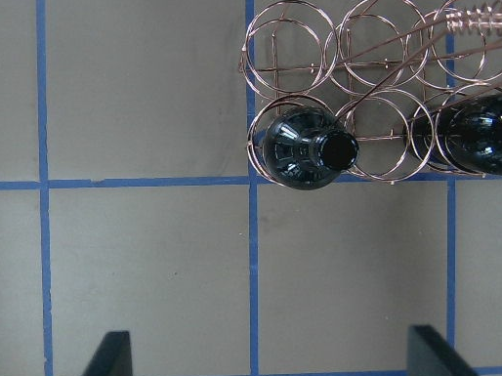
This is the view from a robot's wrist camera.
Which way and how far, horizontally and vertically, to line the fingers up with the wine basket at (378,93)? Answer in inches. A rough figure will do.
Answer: 6 inches right, 5 inches up
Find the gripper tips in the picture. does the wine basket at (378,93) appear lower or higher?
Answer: higher
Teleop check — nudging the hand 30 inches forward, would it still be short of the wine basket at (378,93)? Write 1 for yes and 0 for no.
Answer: 0
